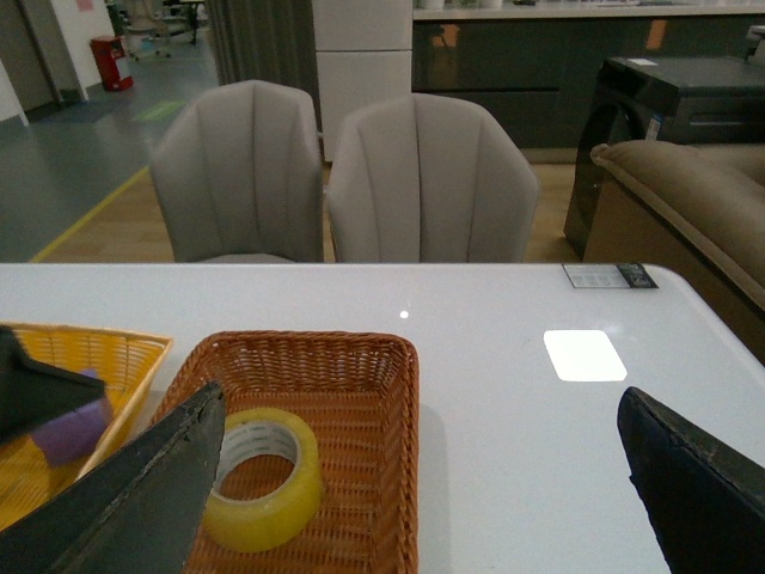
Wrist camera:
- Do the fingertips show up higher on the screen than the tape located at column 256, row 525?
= yes
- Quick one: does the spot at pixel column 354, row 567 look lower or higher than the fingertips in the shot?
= lower
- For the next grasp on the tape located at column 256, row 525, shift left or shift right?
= left
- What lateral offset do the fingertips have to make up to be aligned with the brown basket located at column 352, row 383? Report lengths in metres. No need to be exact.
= 0.04 to the left
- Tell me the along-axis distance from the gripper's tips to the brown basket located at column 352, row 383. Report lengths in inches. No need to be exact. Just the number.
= 13
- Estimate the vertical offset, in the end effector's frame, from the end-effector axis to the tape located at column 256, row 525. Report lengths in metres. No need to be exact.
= 0.27 down
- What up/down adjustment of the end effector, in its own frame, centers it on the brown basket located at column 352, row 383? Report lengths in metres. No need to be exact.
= 0.29 down
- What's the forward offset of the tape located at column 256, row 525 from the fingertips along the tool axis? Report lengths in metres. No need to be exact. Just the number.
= 0.15
